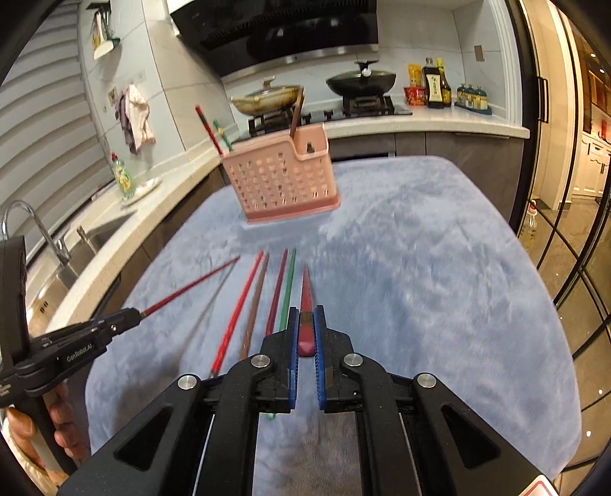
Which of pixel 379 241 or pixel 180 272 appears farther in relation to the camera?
pixel 180 272

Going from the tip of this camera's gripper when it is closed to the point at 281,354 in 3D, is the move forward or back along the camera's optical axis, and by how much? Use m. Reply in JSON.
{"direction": "back", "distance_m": 0.048}

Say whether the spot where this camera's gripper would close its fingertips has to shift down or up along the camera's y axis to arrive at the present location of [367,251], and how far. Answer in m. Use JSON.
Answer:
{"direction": "up", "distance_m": 0.043}

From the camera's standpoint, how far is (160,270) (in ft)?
1.359

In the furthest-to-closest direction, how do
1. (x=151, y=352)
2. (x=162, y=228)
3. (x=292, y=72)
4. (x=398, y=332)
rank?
1. (x=292, y=72)
2. (x=162, y=228)
3. (x=151, y=352)
4. (x=398, y=332)

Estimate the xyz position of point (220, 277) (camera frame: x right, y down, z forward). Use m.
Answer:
(-0.134, 0.033, 0.350)

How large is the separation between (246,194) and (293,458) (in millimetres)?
404

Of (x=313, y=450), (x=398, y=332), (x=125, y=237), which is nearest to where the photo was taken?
(x=313, y=450)

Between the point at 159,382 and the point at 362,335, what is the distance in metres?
0.253

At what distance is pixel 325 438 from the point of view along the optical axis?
0.155 meters

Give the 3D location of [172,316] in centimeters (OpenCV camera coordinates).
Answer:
(-20.3, 9.1, 30.8)

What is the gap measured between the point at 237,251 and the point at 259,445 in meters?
0.304

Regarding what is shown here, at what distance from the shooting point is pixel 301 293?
0.282m

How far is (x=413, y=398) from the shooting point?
0.189 ft

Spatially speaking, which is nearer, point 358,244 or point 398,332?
point 398,332

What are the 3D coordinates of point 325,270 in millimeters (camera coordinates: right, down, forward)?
(23, 18, 307)

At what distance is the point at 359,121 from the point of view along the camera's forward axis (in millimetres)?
735

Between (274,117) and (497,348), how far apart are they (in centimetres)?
115.3

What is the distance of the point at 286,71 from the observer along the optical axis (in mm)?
1030

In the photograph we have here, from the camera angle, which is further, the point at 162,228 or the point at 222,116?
the point at 222,116

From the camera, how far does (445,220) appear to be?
321 millimetres

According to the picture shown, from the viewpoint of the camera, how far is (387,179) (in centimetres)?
45.9

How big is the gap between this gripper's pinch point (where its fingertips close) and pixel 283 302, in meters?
0.158

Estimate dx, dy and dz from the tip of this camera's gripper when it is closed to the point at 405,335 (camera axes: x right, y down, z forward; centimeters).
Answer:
(9.5, 4.1, 7.9)

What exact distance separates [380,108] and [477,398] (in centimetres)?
105.2

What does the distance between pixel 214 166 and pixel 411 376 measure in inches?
35.30

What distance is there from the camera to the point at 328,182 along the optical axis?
389 millimetres
